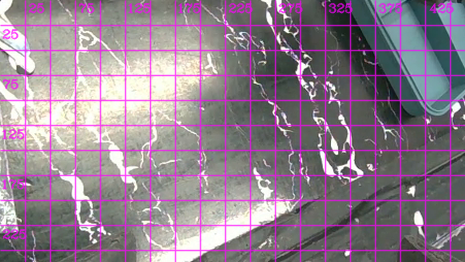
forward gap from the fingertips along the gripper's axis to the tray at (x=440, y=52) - 31.3 centimeters
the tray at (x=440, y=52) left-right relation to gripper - Right
